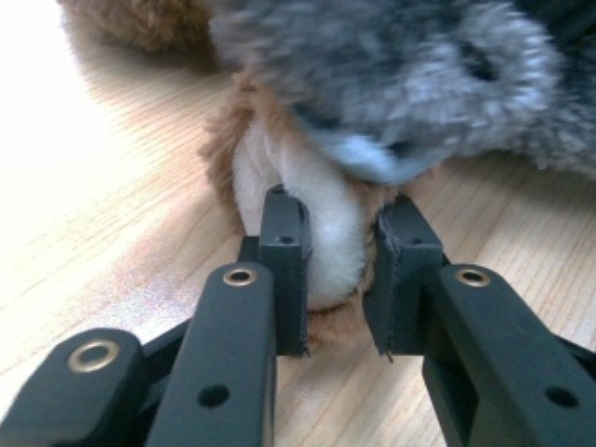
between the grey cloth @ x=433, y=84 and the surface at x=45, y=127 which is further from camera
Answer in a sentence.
In terms of distance to the camera, between the grey cloth @ x=433, y=84 and the surface at x=45, y=127 the larger belongs to the surface at x=45, y=127.
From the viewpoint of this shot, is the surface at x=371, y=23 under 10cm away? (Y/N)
Y
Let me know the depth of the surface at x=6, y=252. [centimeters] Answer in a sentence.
The surface at x=6, y=252 is at a depth of 11.7cm.
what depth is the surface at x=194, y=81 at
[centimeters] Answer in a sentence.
The camera sees the surface at x=194, y=81 at a depth of 16.3cm.
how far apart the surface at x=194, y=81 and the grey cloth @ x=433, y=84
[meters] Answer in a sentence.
Going straight from the surface at x=194, y=81 to the grey cloth @ x=433, y=84 covers 0.111m.
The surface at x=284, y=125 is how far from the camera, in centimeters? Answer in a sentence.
The camera sees the surface at x=284, y=125 at a depth of 9.1cm.
